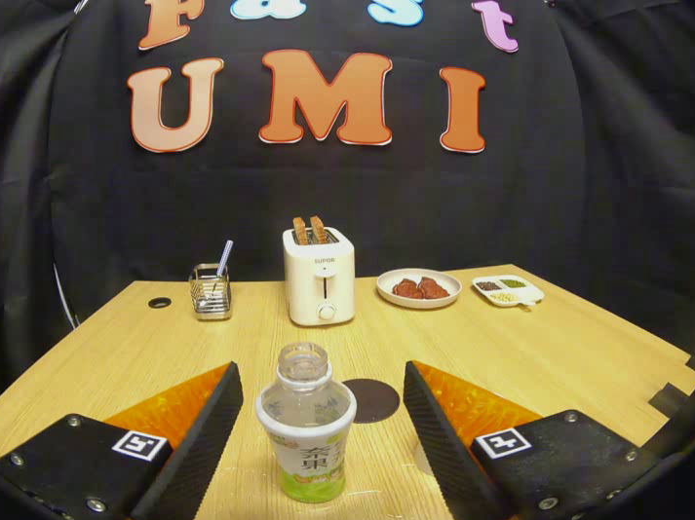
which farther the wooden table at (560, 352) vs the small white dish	small white dish
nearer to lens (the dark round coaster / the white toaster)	dark round coaster
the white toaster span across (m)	0.107
